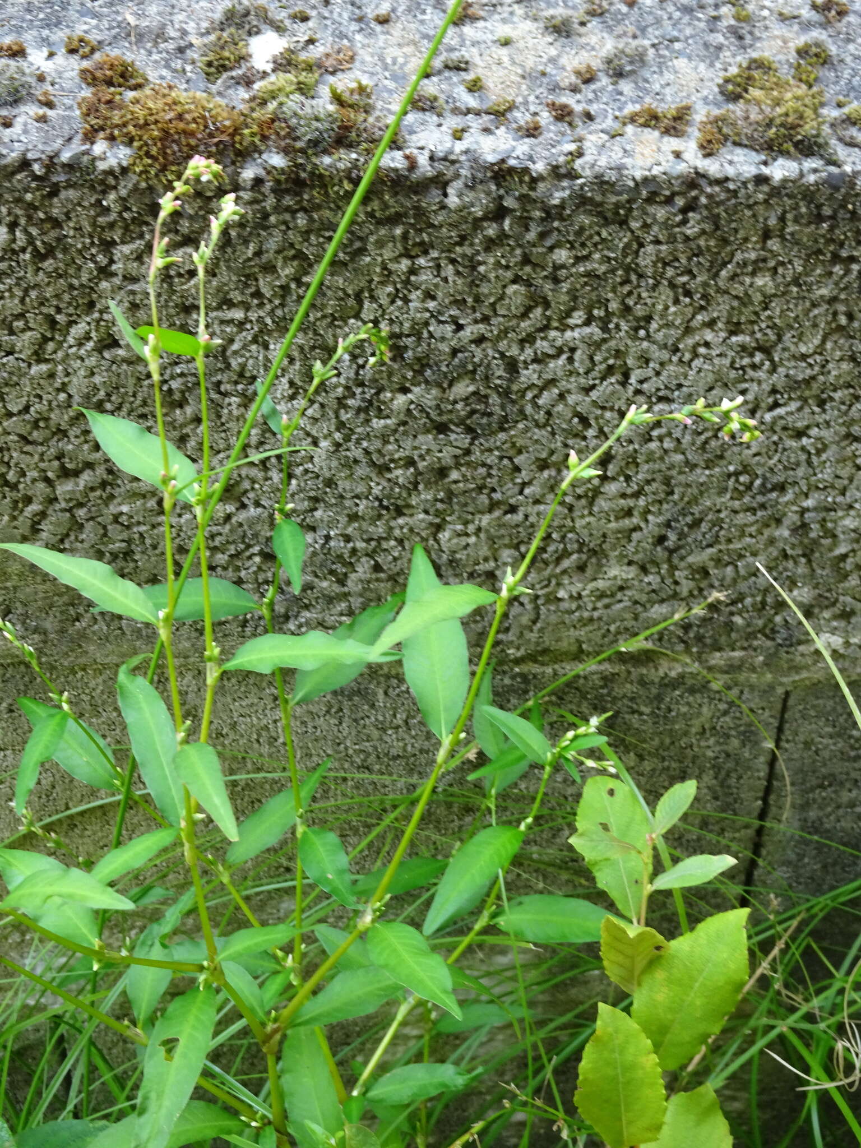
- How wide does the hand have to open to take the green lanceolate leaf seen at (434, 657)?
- 2.2 cm
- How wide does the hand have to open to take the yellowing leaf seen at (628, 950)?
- 2.2 cm
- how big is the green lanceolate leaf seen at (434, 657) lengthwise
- 6.6 cm
